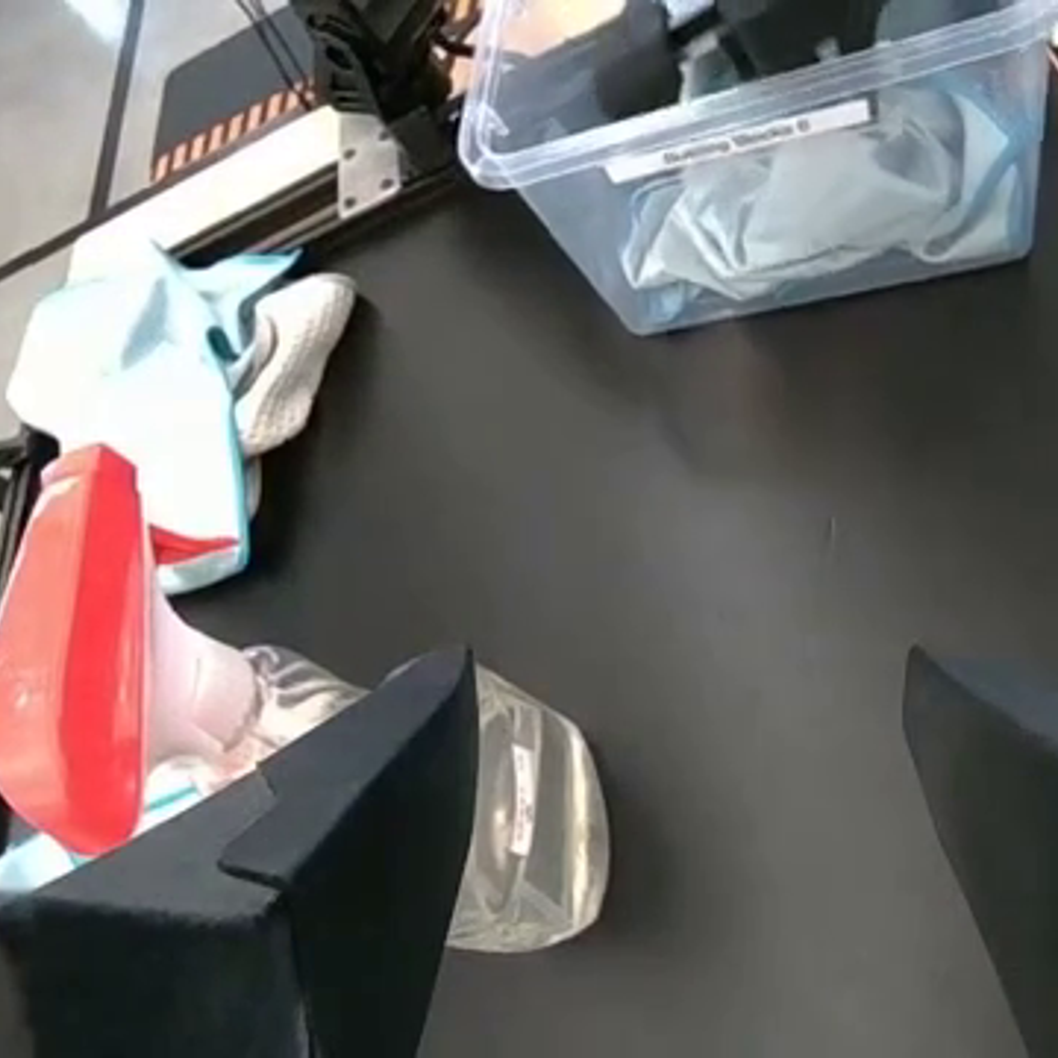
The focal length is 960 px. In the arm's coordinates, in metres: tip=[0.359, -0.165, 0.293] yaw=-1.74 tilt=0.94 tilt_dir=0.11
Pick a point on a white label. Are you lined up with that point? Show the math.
White label: pixel (847, 116)
Going straight down, the gripper lands at: (916, 975)
Offset right in the image ≈ 0.033 m (measured in the arm's xy plane; from this camera angle, the point appears left of the landing spot)
Offset up in the image ≈ 0.294 m
Image right, in the arm's axes = (cos(yaw), sin(yaw)) = (cos(-1.74), sin(-1.74)) = (-0.168, -0.986)
Image up, in the arm's axes = (-sin(yaw), cos(yaw)) = (0.986, -0.168)
Move = offset right · image right + offset up · image up = 0.033 · (-0.168, -0.986) + 0.294 · (0.986, -0.168) = (0.284, -0.082) m
Goal = tip + move = (0.359, -0.165) + (0.284, -0.082) = (0.643, -0.247) m
Length of the move = √(0.284² + (-0.082)²) = 0.296 m
Lined up (within 0.02 m)? 0.296 ≥ 0.02, so no
